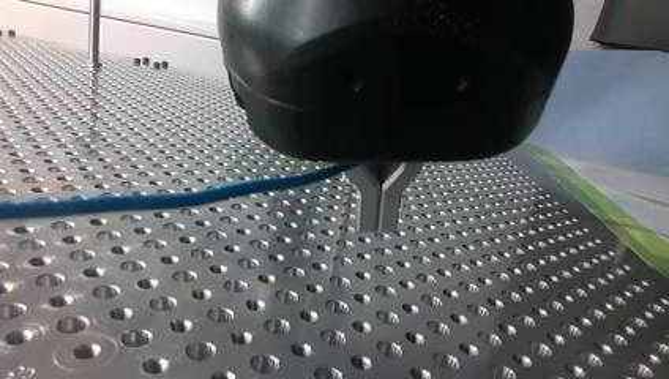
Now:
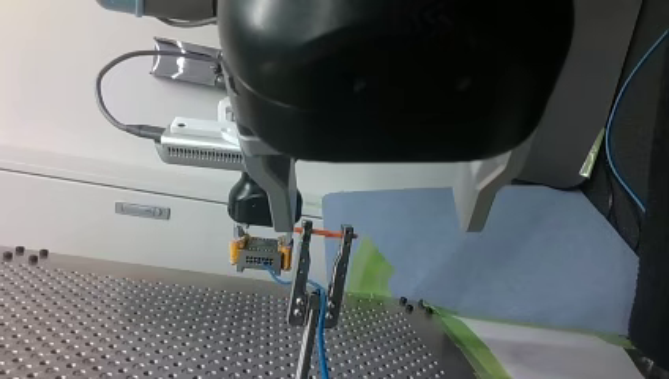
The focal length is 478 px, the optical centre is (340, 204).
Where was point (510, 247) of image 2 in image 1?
[609, 106]
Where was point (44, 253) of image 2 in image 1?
[165, 64]
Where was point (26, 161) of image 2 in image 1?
[145, 17]
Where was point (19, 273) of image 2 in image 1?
[147, 70]
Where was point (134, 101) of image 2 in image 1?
out of view
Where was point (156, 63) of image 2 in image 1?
out of view
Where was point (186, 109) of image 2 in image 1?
out of view
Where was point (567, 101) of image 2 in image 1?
out of view
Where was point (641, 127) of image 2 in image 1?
out of view
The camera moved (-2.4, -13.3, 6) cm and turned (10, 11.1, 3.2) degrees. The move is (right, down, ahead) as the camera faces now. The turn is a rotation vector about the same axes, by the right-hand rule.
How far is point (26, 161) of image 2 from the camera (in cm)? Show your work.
In image 1: (145, 17)
Lens distortion: small
With the camera's turn undone = (145, 17) rotated by (-10, -11.1, -3.2) degrees = (31, 108)
Shift in y = 108 - 161 = -53 px
Pixels from centre = 108 - 204 = -96 px
Depth = (focal length * move down - pixels from centre * move ahead) / shift = (478 * (-13.3) - (-96) * 6) / (-53) = (-6357.4 - (-576)) / (-53) = -5781.4 / (-53) = 109.1 cm
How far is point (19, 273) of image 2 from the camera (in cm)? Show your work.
In image 1: (147, 70)
Lens distortion: small
With the camera's turn undone = (147, 70) rotated by (-10, -11.1, -3.2) degrees = (32, 162)
Shift in y = 162 - 273 = -111 px
Pixels from centre = 162 - 204 = -42 px
Depth = (focal length * move down - pixels from centre * move ahead) / shift = (478 * (-13.3) - (-42) * 6) / (-111) = (-6357.4 - (-252)) / (-111) = -6105.4 / (-111) = 55.0 cm
